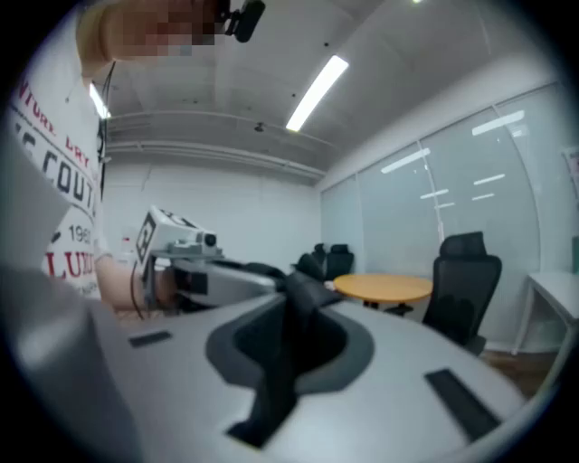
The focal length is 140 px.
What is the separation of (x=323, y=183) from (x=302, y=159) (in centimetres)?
80.0

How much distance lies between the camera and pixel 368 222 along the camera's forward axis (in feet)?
6.194

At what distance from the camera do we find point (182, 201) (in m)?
2.135

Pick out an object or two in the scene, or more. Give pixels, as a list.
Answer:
- black strap (289, 347)

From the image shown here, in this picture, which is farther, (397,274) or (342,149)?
(342,149)

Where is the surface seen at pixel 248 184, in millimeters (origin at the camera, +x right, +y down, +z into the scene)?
(-898, -906, 2665)

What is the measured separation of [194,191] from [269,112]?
2137 mm

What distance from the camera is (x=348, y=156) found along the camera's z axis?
230.0 cm

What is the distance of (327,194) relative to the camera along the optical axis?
2.865m

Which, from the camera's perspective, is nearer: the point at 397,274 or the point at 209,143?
the point at 397,274

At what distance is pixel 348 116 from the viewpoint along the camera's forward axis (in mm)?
2188

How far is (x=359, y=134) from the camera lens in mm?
2034

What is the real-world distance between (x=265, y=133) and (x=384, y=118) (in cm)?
216.7

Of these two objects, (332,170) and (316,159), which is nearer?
(332,170)

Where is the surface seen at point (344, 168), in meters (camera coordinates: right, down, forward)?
(0.996, -1.138, 2.402)

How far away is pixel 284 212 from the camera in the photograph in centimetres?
283.9

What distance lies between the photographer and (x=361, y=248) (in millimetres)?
1976

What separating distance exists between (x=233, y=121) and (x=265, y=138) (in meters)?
0.803
